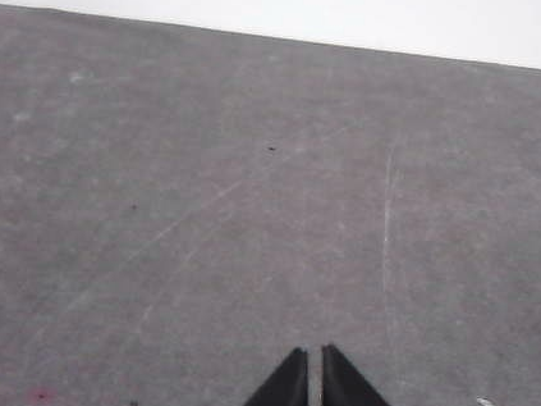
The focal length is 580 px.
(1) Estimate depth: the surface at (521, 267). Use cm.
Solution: Maybe 34.9 cm.
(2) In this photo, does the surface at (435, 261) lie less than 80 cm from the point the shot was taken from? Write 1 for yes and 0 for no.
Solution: 1
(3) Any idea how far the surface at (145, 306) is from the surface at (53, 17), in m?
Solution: Just about 0.477 m.
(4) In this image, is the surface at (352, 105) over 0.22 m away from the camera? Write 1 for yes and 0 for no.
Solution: 1
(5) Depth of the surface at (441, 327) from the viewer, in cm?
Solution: Approximately 29.7 cm.
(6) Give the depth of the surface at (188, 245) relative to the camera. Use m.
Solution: Depth: 0.336 m.
